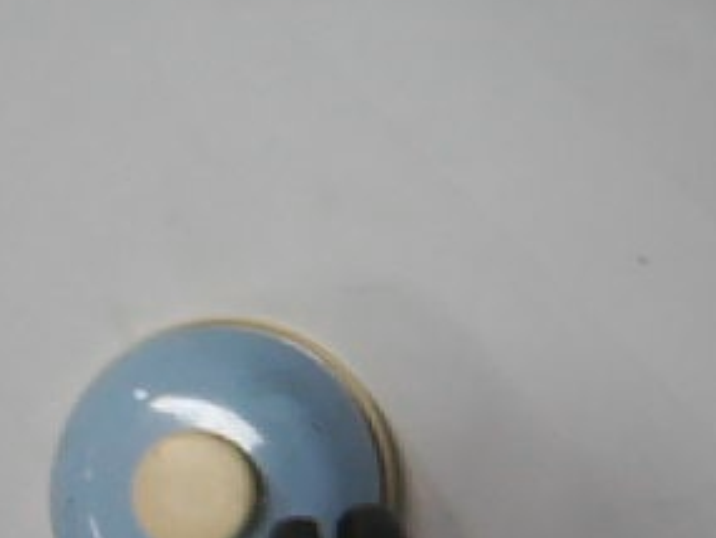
Q1. Tell me how far into the scene the spot at 317,446 sits, measured from the camera. (Unit: centimeters)
A1. 20.4 cm.

Q2. Find the distance between the spot at 267,438 and the camera. (Unit: centimeters)
A2. About 20.2 cm from the camera.

Q3. Range to the spot at 714,91? (Unit: centimeters)
A3. Approximately 24.6 cm.

Q4. Give me the range from the camera to the spot at 646,333. (Unit: centimeters)
A4. Estimated at 24.0 cm.

Q5. Need depth of the spot at 13,519 from the camera. (Unit: centimeters)
A5. 23.9 cm.

